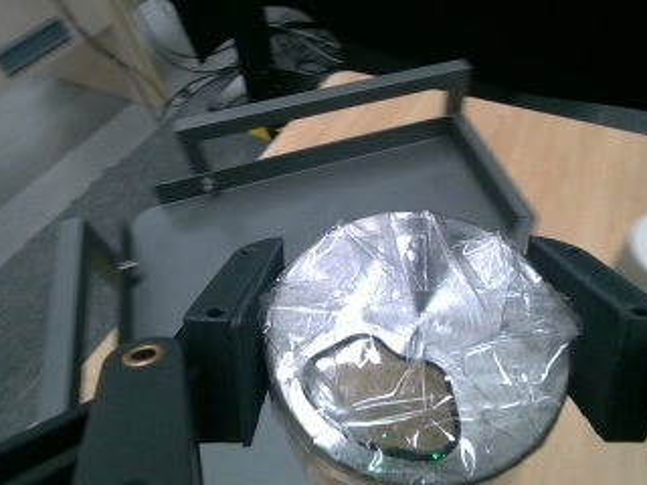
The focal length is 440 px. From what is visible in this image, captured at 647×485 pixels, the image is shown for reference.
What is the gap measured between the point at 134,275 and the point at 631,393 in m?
0.320

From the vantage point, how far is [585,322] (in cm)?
7.7

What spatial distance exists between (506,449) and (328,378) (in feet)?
0.097

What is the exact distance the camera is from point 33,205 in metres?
1.649

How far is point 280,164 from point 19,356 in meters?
1.245

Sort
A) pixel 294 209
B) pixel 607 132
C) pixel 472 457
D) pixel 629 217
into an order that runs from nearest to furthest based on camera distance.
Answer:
pixel 472 457
pixel 294 209
pixel 629 217
pixel 607 132

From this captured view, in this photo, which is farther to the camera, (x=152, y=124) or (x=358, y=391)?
(x=152, y=124)

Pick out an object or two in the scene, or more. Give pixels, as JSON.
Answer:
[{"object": "film-covered jar", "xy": [415, 294]}]

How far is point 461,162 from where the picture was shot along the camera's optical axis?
370 millimetres

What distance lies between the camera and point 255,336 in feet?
0.261

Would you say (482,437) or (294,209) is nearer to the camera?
(482,437)

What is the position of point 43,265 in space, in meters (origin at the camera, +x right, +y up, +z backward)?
(-0.883, -0.074, -1.456)

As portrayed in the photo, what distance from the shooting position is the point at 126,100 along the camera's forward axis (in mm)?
2021

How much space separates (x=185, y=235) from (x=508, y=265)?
297 millimetres

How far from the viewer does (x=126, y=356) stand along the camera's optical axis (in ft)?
0.226

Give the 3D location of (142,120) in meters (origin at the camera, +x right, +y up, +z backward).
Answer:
(-0.758, 0.515, -1.910)

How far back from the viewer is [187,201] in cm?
36.4

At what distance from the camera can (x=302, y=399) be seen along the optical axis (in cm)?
7.1
